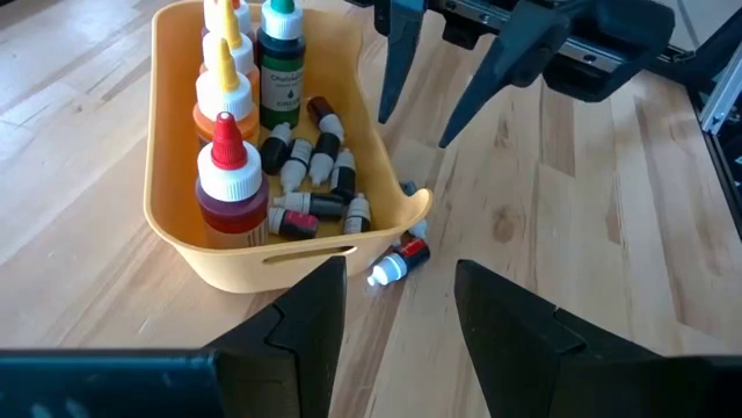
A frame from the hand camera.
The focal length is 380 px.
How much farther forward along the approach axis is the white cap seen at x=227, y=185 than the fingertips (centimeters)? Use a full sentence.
In the gripper's forward direction, the gap from the tips to the white cap seen at x=227, y=185 measures 6.2 cm.

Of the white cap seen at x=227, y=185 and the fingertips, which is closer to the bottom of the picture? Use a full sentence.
The fingertips are nearer the bottom of the picture than the white cap seen at x=227, y=185.

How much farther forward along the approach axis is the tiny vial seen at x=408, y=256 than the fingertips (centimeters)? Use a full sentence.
In the gripper's forward direction, the gap from the tips to the tiny vial seen at x=408, y=256 measures 13.6 cm.

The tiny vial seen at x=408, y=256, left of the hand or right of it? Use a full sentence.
With the gripper as reference, the tiny vial seen at x=408, y=256 sits to the right.

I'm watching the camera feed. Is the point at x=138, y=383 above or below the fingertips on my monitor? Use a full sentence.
In the frame, the point at x=138, y=383 is below the fingertips.

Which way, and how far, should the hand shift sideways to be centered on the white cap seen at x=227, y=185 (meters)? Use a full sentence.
The horizontal offset in the image from the tool tip to the white cap seen at x=227, y=185 is 0.074 m left.

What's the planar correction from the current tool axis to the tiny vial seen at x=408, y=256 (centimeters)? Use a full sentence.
It's 1.4 cm right and 6.1 cm down in the gripper's frame.

